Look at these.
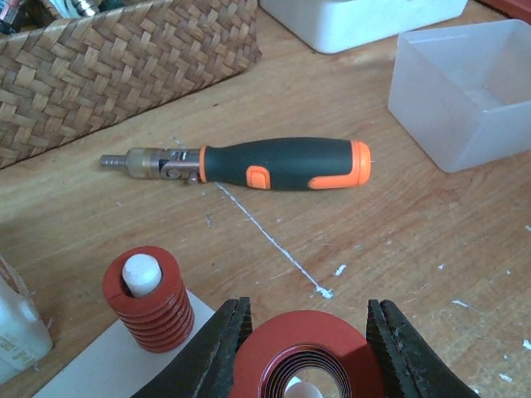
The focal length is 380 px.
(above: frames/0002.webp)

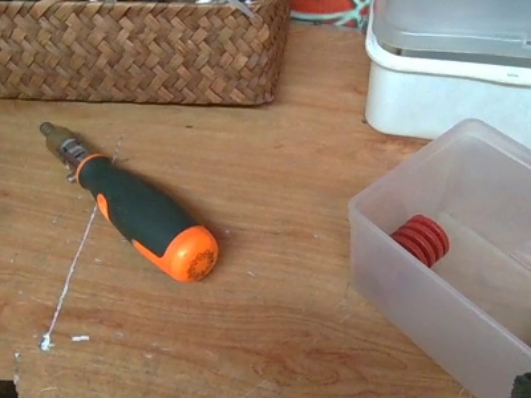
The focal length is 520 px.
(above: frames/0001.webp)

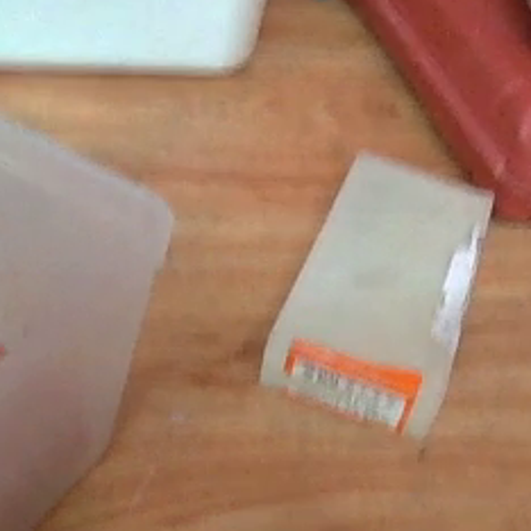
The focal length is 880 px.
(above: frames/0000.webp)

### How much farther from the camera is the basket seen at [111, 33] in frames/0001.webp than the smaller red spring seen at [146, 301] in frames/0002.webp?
21.7 cm

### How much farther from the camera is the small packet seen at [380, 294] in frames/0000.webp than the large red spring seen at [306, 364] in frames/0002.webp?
16.2 cm

